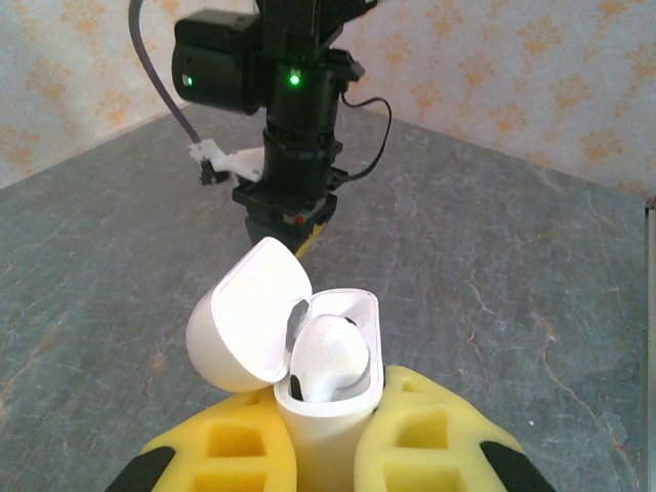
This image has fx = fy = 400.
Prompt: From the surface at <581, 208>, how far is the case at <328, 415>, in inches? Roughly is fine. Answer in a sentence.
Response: The distance separating the surface at <581, 208> and the case at <328, 415> is roughly 23 inches.

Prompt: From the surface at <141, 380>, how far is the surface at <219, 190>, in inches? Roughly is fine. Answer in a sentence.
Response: The distance separating the surface at <141, 380> and the surface at <219, 190> is roughly 11 inches.

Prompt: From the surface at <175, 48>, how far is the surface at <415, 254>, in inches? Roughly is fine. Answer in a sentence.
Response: The distance separating the surface at <175, 48> and the surface at <415, 254> is roughly 12 inches.

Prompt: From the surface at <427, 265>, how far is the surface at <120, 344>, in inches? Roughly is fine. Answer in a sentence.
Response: The distance separating the surface at <427, 265> and the surface at <120, 344> is roughly 12 inches.

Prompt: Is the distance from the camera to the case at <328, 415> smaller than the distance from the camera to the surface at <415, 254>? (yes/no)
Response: yes

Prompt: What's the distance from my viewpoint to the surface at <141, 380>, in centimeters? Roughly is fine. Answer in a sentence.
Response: Along the camera's viewing axis, the surface at <141, 380> is 32 centimeters out.

